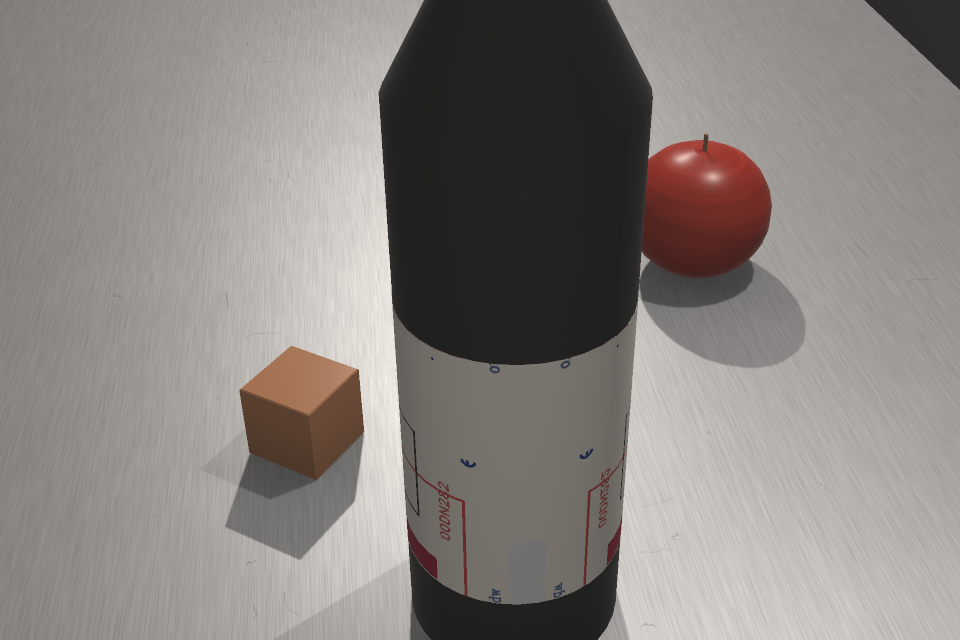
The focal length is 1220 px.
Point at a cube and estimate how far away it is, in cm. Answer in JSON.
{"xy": [302, 411], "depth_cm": 56.3}
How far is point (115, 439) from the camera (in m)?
0.611
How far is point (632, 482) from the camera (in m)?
0.580
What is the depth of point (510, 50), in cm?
35.3
